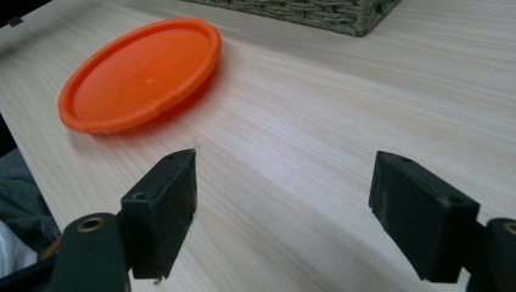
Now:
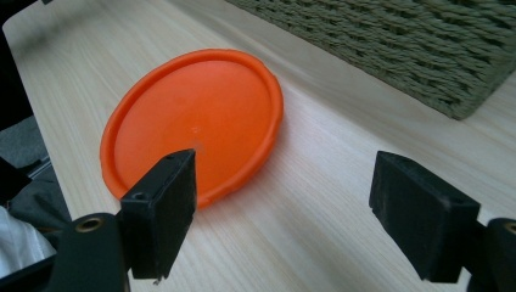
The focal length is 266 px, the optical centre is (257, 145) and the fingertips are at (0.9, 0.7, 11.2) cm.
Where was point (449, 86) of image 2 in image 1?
[346, 7]
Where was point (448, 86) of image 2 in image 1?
[345, 7]
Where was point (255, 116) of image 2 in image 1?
[199, 59]
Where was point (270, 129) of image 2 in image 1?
[208, 59]
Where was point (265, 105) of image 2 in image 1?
[208, 50]
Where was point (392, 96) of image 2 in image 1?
[311, 32]
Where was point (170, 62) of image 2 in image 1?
[122, 37]
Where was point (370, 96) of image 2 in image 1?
[294, 35]
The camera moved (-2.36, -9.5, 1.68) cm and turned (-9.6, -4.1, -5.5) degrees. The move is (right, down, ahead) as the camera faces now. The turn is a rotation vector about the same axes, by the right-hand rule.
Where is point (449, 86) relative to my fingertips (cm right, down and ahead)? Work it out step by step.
In image 1: (346, 7)
Lens distortion: small
Without the rotation = (346, 7) rotated by (9.6, 4.1, 5.5) degrees = (396, -49)
Parallax in y = -49 − 86 = -135 px
Pixels from centre = -49 − 145 = -194 px
Depth = (focal length × move down − pixels from centre × move ahead) ÷ parallax = (266 × (-9.5) − (-194) × 1.68) ÷ (-135) = (-2527 − (-325.92)) ÷ (-135) = -2201.08 ÷ (-135) = 16.3 cm
Right of the camera ≈ 11.9 cm
Down from the camera ≈ -3.7 cm
Offset = (right, down, depth) − fingertips = (11.9, -3.7, 16.3) − (0.9, 0.7, 11.2) = (11.0, -4.4, 5.1) cm
Between the fingers? no
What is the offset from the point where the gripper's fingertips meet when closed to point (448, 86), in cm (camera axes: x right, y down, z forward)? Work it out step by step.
In image 1: (345, 7)
Lens distortion: small
Without the rotation = (345, 7) rotated by (9.6, 4.1, 5.5) degrees = (395, -49)
Parallax in y = -49 − 86 = -135 px
Pixels from centre = -49 − 145 = -194 px
Depth = (focal length × move down − pixels from centre × move ahead) ÷ parallax = (266 × (-9.5) − (-194) × 1.68) ÷ (-135) = (-2527 − (-325.92)) ÷ (-135) = -2201.08 ÷ (-135) = 16.3 cm
Right of the camera = (x − centre x) × depth ÷ focal length = (448 − 257) × 16.3 ÷ 266 = 11.7 cm
Down from the camera = (y − centre y) × depth ÷ focal length = (86 − 145) × 16.3 ÷ 266 = -3.6 cm
Offset = (right, down, depth) − fingertips = (11.7, -3.6, 16.3) − (0.9, 0.7, 11.2) = (10.8, -4.3, 5.1) cm
Between the fingers? no
